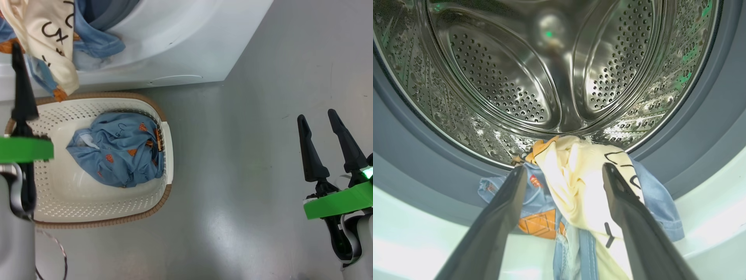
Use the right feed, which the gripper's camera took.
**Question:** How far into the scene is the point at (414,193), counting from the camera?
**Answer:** 0.146 meters.

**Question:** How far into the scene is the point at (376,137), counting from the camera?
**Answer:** 0.137 meters.

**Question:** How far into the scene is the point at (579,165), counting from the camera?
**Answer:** 0.164 meters.

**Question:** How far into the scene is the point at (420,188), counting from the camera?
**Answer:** 0.152 meters.

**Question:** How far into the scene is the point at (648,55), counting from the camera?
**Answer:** 0.379 meters.

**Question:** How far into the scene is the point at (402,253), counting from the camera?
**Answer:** 0.164 meters.

